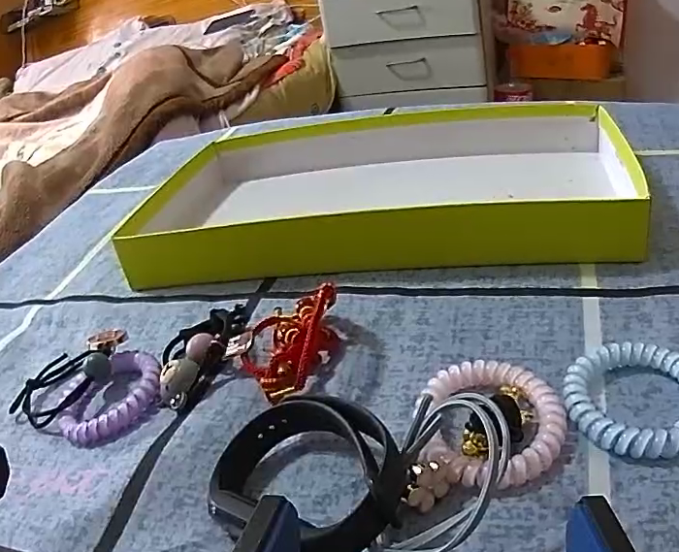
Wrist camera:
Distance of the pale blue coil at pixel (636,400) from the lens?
approx. 18.7 centimetres
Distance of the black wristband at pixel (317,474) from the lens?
approx. 19.0 centimetres
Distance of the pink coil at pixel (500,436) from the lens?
approx. 17.7 centimetres
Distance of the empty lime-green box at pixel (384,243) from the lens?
approx. 27.9 centimetres
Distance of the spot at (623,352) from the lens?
approx. 20.0 centimetres
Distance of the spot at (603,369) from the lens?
approx. 20.0 centimetres
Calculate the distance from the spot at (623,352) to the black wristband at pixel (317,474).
approx. 11.8 centimetres
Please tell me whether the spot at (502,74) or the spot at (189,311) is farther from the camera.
the spot at (502,74)
